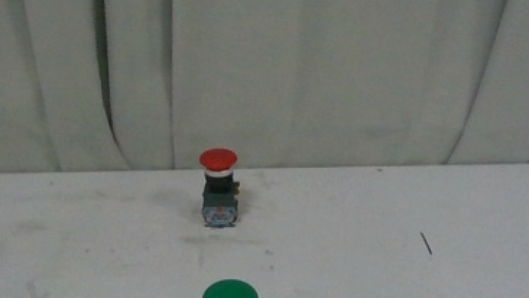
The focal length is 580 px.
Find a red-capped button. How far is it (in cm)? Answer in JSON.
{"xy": [216, 159], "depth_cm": 56.8}
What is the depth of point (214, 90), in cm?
63.1
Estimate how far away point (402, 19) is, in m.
0.581
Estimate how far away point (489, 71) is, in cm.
60.5
